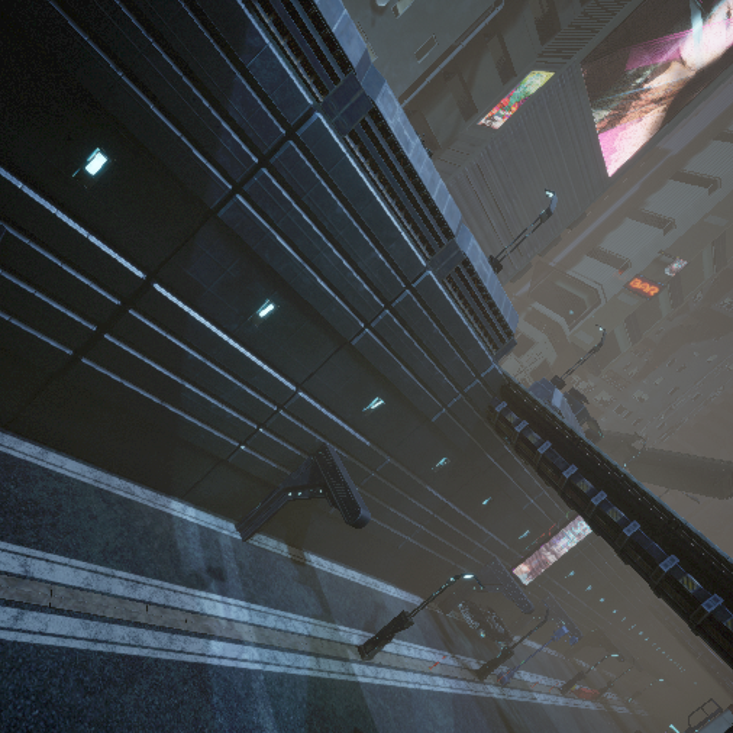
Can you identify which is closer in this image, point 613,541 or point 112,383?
point 112,383

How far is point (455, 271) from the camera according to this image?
16825mm

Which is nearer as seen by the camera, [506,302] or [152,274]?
[152,274]

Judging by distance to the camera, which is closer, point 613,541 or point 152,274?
point 152,274

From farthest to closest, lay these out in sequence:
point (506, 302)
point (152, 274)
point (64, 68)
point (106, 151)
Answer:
point (506, 302), point (152, 274), point (106, 151), point (64, 68)

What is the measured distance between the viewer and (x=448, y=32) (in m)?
24.0

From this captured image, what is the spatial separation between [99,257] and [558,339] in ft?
173

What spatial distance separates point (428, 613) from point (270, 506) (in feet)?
50.4

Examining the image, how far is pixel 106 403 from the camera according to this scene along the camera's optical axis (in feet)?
43.8

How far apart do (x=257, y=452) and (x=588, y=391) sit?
61.6 meters

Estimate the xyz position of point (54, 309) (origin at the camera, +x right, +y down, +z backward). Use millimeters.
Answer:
(-7704, -1403, -11270)

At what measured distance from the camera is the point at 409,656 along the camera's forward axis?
70.5ft

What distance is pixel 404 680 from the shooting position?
64.2ft

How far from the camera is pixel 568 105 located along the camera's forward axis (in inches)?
1079

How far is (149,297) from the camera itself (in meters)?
12.1

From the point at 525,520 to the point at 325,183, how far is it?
80.9 feet

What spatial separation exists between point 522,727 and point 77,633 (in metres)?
26.3

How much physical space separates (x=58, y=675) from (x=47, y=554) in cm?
285

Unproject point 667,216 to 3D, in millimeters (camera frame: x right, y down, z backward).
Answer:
(32086, -15973, -50781)

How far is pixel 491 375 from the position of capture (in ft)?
64.8

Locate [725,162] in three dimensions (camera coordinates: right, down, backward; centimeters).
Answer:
(3772, -2139, -5033)

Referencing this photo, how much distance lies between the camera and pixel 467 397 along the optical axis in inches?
794

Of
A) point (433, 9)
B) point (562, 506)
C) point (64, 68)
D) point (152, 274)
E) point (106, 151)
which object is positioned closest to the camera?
point (64, 68)
